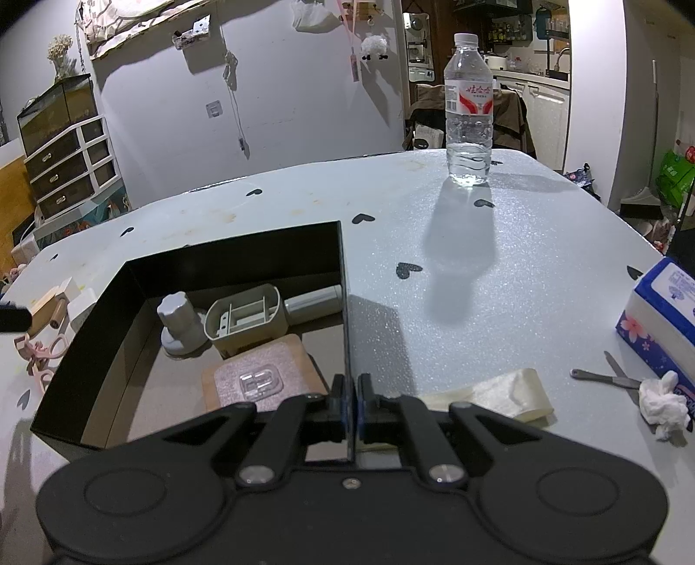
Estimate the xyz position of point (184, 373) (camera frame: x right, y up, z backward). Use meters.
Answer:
(-0.131, -0.055, -0.220)

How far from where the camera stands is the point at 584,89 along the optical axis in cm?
106.2

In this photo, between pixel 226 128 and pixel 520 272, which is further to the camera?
pixel 226 128

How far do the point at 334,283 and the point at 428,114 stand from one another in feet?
3.14

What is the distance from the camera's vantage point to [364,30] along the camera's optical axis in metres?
0.77

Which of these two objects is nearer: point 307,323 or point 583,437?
point 583,437

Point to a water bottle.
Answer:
(469, 117)

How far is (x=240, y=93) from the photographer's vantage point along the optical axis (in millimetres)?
886

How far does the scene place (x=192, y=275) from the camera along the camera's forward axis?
0.809 feet

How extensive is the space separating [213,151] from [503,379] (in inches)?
46.67

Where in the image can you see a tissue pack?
(660, 313)

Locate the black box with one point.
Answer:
(339, 278)

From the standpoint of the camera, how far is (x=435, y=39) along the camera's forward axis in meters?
2.24

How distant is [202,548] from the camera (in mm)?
34

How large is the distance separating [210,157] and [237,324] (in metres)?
1.05

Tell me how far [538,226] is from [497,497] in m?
0.36

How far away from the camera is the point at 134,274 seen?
239 millimetres

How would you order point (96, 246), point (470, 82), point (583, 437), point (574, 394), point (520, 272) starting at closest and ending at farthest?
point (583, 437)
point (574, 394)
point (520, 272)
point (470, 82)
point (96, 246)

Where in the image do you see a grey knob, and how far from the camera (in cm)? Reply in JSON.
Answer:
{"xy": [176, 320], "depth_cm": 22.2}

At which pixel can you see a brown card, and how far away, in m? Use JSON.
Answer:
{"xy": [261, 378], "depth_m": 0.189}

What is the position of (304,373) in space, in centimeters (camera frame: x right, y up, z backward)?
(-3.1, -4.3, -19.2)

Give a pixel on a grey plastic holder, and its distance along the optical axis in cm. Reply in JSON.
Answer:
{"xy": [246, 317], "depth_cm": 23.8}

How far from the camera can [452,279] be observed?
0.27 metres
